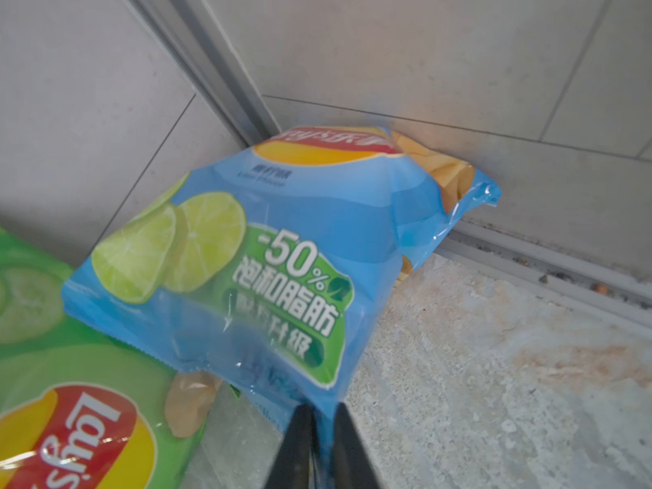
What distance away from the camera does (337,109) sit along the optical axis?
19.9 centimetres

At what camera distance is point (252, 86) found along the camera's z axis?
22.2 centimetres

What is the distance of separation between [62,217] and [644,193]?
0.33 meters

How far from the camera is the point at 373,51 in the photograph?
14.7 centimetres

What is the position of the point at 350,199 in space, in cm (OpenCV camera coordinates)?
(1.0, -1.8, 12.1)

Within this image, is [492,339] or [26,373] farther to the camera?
[492,339]

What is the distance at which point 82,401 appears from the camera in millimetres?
120

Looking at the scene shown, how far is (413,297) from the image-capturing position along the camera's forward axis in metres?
0.18

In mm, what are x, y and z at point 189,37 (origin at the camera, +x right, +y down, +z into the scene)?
(-91, -129, 188)

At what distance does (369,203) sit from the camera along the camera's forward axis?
12.1 centimetres

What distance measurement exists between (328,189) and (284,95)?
0.13m

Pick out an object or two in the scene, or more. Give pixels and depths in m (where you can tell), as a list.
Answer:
- rusty stain [587, 360]: 0.144 m
- blue lime bag [278, 236]

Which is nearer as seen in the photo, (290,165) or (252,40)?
(290,165)

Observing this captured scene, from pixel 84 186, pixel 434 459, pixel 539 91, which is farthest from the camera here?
pixel 84 186

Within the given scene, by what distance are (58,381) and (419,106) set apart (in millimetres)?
224

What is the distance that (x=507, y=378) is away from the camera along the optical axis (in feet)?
0.50

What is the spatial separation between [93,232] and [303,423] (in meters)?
0.20

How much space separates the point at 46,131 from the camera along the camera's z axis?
0.16m
